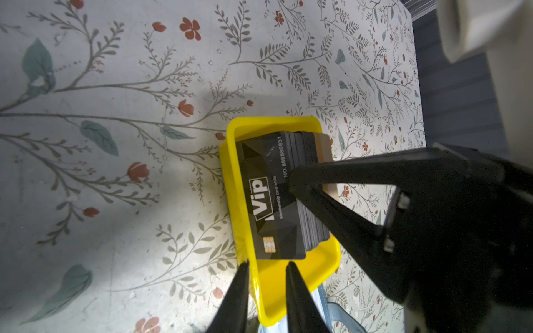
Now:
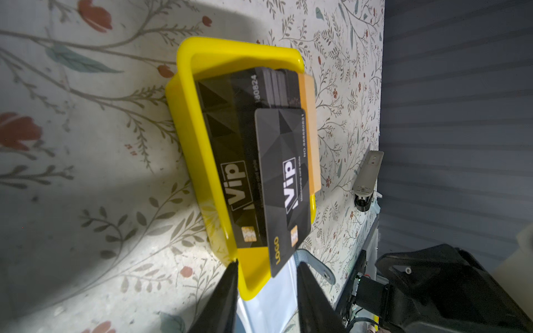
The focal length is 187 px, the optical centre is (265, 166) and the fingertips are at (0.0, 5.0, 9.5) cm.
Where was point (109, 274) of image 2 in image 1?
[165, 276]
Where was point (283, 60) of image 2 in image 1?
[300, 125]
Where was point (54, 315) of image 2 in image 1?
[129, 298]
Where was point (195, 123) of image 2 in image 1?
[234, 171]
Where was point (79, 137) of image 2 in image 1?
[166, 176]
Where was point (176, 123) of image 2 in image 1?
[223, 170]
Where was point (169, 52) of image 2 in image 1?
[223, 124]
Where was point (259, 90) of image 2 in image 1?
[283, 146]
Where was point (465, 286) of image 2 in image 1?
out of view
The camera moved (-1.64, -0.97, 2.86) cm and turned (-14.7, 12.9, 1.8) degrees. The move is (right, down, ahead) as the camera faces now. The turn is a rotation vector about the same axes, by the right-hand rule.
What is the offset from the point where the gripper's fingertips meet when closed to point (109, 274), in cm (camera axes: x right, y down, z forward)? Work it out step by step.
In image 1: (165, 276)
Lens distortion: small
Without the rotation = (165, 276) rotated by (14.7, -12.9, -1.8) degrees = (122, 234)
Shift in y = 234 - 274 = -40 px
Pixels from centre = 234 - 166 = 68 px
Depth = (focal length * move down - pixels from centre * move ahead) / shift = (187 * (-0.97) - 68 * 2.86) / (-40) = (-181.39 - 194.48) / (-40) = -375.87 / (-40) = 9.4 cm
Right of the camera ~ -7.9 cm
Down from the camera ~ 5.1 cm
Offset = (right, down, depth) - fingertips = (-7.9, 5.1, 9.4) - (0.0, 5.0, 9.5) = (-7.9, 0.1, -0.1) cm
Would the fingertips close on that exact spot? no
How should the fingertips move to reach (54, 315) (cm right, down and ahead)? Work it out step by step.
In image 1: (129, 298)
Lens distortion: small
Without the rotation = (129, 298) rotated by (14.7, -12.9, -1.8) degrees = (84, 259)
Shift in y = 259 - 315 = -56 px
Pixels from centre = 259 - 166 = 93 px
Depth = (focal length * move down - pixels from centre * move ahead) / shift = (187 * (-0.97) - 93 * 2.86) / (-56) = (-181.39 - 265.98) / (-56) = -447.37 / (-56) = 8.0 cm
Right of the camera ~ -9.1 cm
Down from the camera ~ 6.0 cm
Offset = (right, down, depth) - fingertips = (-9.1, 6.0, 8.0) - (0.0, 5.0, 9.5) = (-9.1, 1.0, -1.5) cm
Would the fingertips close on that exact spot? no
